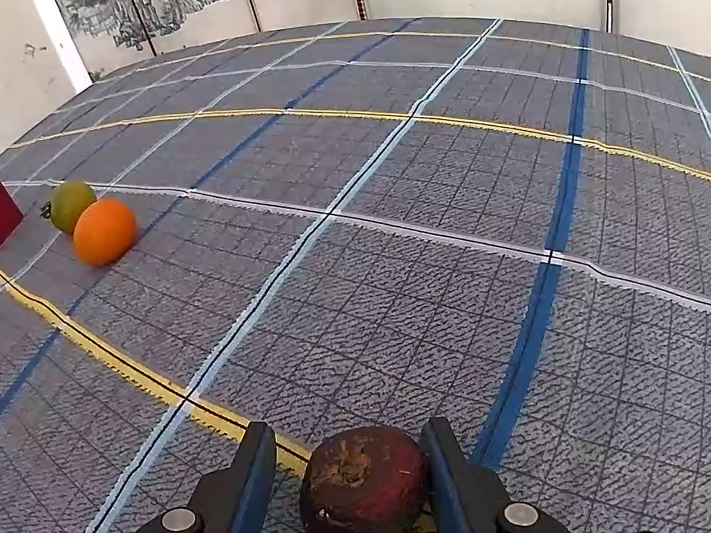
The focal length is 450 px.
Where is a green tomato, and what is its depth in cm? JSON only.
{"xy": [70, 205], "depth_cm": 24.7}
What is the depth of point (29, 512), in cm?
13.4
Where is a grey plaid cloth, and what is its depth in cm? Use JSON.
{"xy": [493, 261], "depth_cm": 17.0}
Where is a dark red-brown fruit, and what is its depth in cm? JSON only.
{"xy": [363, 490], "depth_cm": 9.4}
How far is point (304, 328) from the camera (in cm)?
16.7
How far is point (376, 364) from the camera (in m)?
0.151
